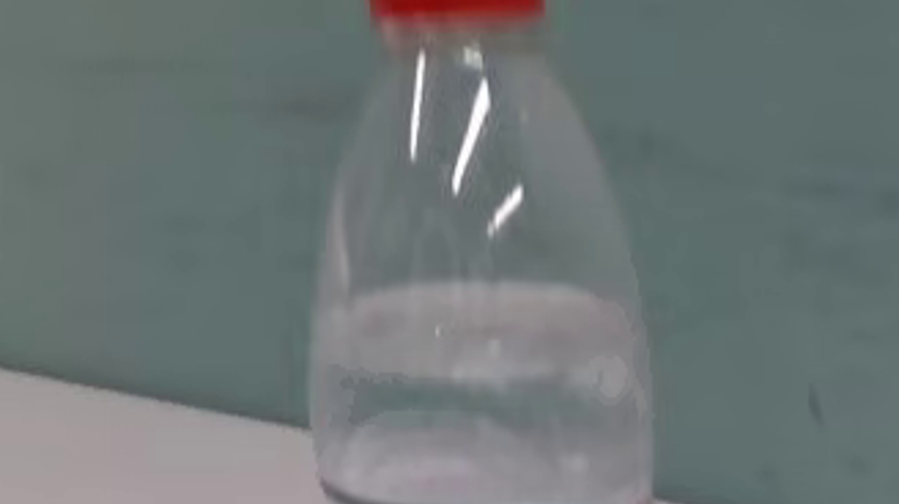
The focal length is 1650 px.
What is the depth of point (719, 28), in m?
0.582
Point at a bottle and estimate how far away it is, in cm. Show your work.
Location: (478, 458)
Endpoints: (311, 428), (650, 428)
Apparent size = 650 - 311 = 339 px
True size ≈ 6.1 cm
Distance from the camera = focal length · true size / apparent size = 1650 · 6.1 / 339 = 29.7 cm
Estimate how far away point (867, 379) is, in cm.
58.2
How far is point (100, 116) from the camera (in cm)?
76.8
